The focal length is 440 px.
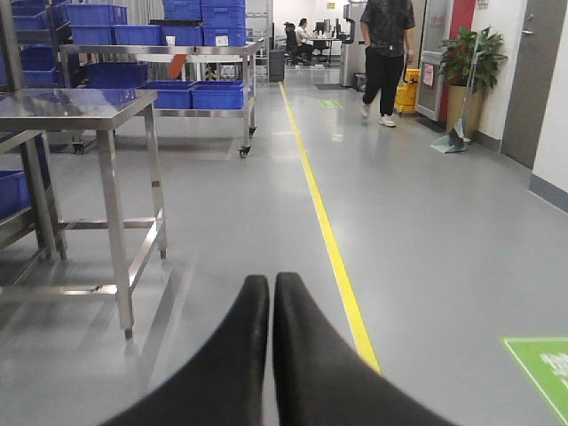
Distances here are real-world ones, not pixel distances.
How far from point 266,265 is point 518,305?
40.34 inches

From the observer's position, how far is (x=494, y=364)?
1.43 meters

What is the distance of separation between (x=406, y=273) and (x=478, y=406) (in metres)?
0.72

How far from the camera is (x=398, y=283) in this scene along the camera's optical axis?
6.124 feet

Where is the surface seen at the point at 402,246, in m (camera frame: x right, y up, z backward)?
(0.635, -0.260, -2.179)

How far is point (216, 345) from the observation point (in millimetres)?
86

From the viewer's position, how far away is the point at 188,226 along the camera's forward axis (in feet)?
7.42

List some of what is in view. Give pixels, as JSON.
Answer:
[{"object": "steel table", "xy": [81, 106]}, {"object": "person", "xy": [386, 53]}]

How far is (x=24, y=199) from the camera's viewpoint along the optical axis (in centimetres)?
170.2

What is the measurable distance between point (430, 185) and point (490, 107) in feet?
4.70

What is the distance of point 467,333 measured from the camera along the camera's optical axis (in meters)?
1.57

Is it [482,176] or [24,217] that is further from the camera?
[482,176]

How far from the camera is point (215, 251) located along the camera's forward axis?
210.7 centimetres

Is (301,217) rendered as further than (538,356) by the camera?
Yes

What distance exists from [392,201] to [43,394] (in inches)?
83.53

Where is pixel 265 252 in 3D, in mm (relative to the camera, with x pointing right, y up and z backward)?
(-39, -282, -2104)

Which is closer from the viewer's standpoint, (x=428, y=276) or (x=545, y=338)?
(x=545, y=338)

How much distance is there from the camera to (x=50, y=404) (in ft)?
3.92
